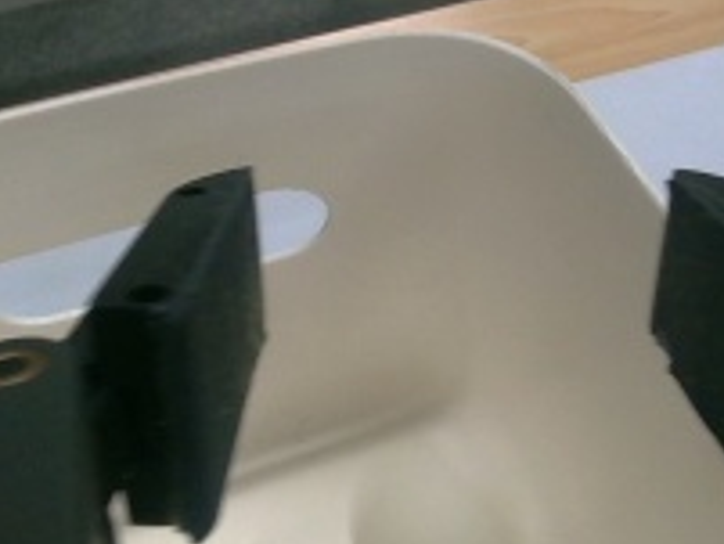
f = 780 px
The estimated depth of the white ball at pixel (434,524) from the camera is 24 cm.
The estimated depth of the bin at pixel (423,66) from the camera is 17 cm.
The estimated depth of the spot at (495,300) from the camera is 21 cm.
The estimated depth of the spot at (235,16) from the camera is 150 cm.
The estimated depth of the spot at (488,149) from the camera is 17 cm.
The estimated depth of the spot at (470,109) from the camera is 17 cm.
